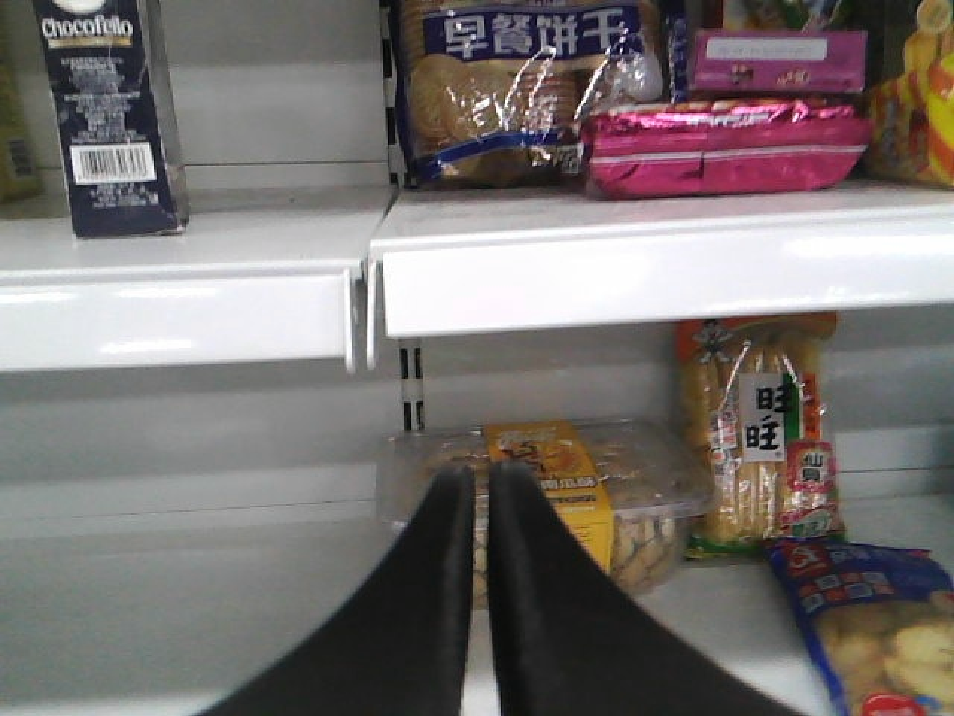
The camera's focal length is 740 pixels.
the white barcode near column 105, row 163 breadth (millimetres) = 15
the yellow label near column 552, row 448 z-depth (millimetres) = 573
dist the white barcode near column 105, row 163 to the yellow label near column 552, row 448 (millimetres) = 376
